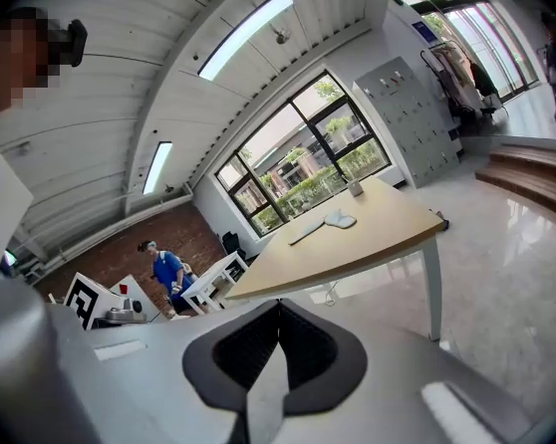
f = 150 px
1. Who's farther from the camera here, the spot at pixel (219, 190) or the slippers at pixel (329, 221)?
The spot at pixel (219, 190)
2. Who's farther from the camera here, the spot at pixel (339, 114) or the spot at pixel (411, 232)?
The spot at pixel (339, 114)
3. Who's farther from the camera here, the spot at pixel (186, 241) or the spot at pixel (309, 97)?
The spot at pixel (186, 241)
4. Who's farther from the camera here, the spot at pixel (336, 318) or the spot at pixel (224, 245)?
The spot at pixel (224, 245)
